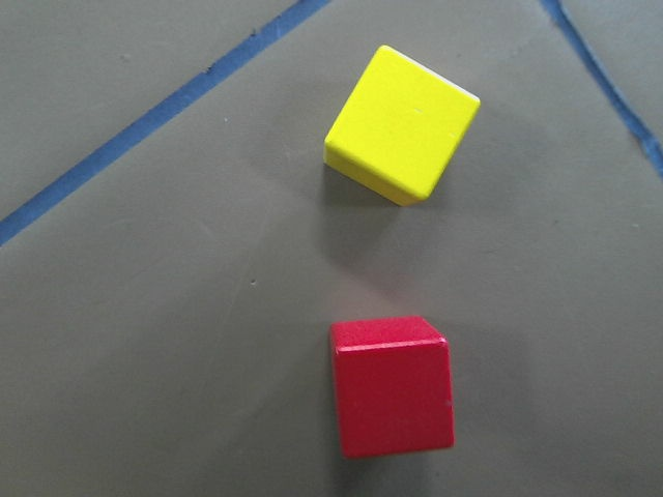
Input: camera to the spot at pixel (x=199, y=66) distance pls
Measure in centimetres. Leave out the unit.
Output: 24.1
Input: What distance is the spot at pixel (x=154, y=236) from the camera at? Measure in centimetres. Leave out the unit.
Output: 24.5
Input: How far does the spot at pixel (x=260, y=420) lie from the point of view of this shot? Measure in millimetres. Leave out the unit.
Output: 252
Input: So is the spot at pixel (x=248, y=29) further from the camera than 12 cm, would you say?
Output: yes
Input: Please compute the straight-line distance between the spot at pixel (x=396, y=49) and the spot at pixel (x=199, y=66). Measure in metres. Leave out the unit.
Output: 0.099
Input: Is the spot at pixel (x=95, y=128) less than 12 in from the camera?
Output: yes
